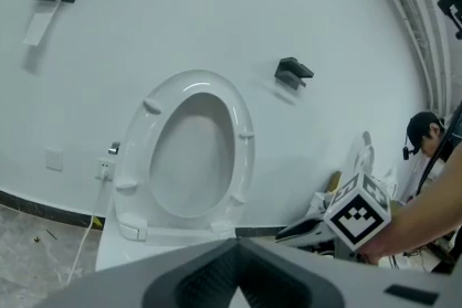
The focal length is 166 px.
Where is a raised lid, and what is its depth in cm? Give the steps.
Location: (195, 151)
Endpoints: (124, 141), (253, 164)
Apparent size = sqrt((253 - 124)^2 + (164 - 141)^2) = 131 px
Real size: about 33.6 cm
Depth = focal length * real size / apparent size = 166 * 33.6 / 131 = 42.6 cm
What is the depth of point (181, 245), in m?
0.400
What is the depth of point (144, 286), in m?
0.051
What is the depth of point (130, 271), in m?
0.061
